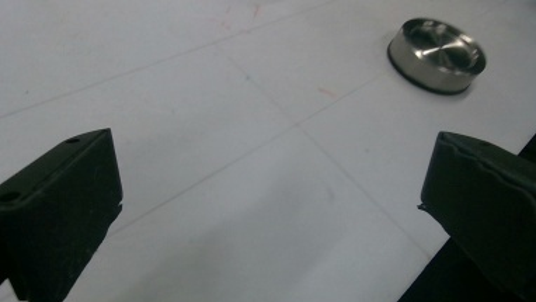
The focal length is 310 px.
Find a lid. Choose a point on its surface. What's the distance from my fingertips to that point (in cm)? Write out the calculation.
Where the fingertips would meet: at (266, 155), depth ≈ 10.8 cm
Lid: at (437, 56), depth ≈ 23.6 cm
Ahead = object depth − fingertip depth = 23.6 − 10.8 = 12.8 cm
Right of the fingertips ≈ 13.9 cm
Down from the fingertips ≈ -8.3 cm
Distance = √(ahead² + right² + down²) = √(12.8² + 13.9² + (-8.3)²) = 20.6 cm
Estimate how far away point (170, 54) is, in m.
0.211
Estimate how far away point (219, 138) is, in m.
0.180
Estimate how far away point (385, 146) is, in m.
0.200
